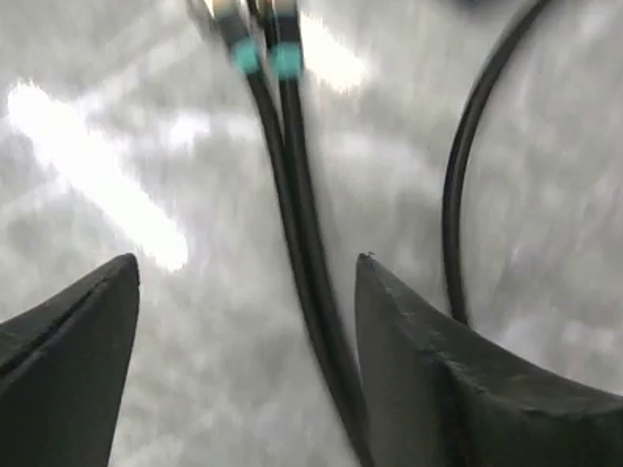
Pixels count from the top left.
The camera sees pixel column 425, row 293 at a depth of 220 millimetres.
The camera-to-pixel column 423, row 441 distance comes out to 84 millimetres.
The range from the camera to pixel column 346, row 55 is 211 millimetres.
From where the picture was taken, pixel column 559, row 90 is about 210 millimetres away.
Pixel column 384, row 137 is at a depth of 214 millimetres.
